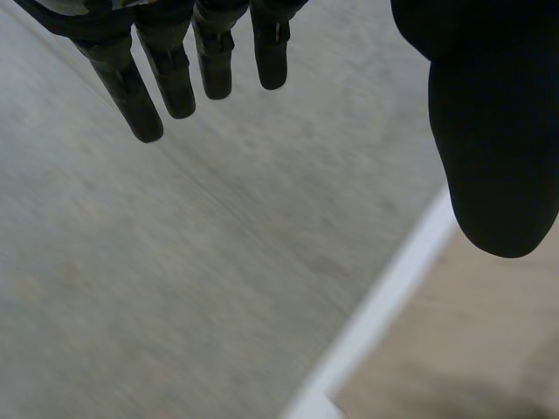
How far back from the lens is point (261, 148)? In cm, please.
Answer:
Close to 63.9 cm.
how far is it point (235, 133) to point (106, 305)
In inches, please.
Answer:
That's roughly 14.1 in.
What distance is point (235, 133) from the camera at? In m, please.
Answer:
Point (235, 133) sits about 0.632 m away.
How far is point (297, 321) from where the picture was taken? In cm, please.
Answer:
About 59.2 cm.
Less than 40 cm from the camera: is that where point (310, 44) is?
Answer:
no
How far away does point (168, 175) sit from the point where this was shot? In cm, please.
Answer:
Depth: 58.9 cm.
